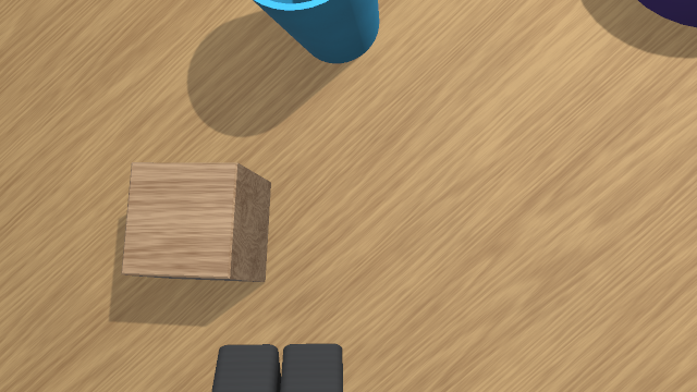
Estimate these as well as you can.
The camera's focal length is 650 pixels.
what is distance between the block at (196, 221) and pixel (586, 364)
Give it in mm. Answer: 205 mm
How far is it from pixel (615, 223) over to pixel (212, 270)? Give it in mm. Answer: 203 mm
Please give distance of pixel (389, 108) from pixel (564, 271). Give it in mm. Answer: 128 mm
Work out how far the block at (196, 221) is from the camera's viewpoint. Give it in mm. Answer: 315 mm
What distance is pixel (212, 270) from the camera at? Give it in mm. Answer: 309 mm
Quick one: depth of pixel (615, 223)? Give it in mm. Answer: 332 mm
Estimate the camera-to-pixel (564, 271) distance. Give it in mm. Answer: 333 mm
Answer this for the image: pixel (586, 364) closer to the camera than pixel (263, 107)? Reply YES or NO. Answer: YES
